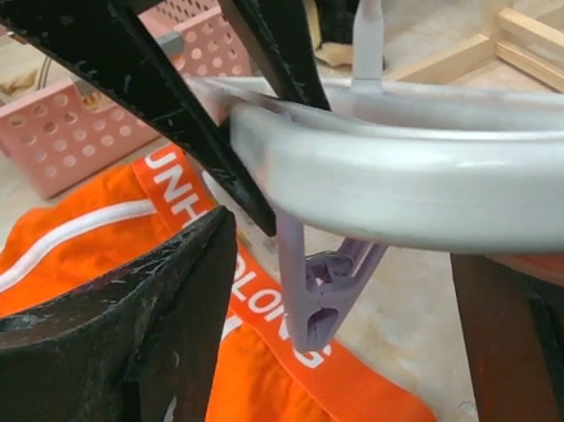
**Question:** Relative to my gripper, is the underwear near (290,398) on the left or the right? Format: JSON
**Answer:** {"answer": "left"}

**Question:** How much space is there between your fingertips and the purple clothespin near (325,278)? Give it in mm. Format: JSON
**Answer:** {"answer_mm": 17}

